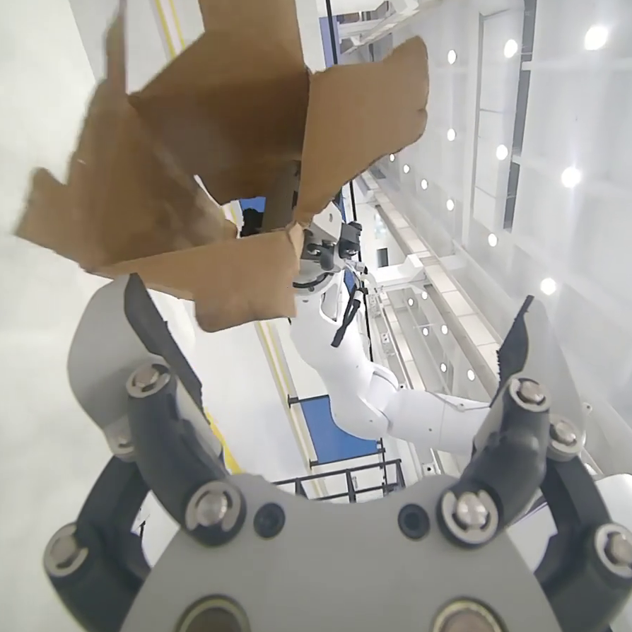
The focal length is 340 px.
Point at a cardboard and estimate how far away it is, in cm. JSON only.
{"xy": [239, 114], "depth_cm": 15.7}
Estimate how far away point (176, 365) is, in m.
0.093
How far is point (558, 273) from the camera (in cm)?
487.6
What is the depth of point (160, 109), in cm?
14.3
